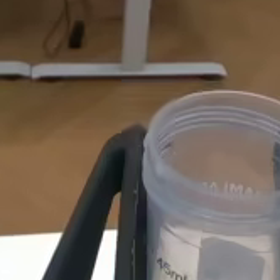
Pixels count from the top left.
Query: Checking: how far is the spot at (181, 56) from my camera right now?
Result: 1.82 metres.
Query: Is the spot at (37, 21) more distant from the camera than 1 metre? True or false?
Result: True.
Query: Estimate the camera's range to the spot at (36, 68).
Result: 1.66 metres.
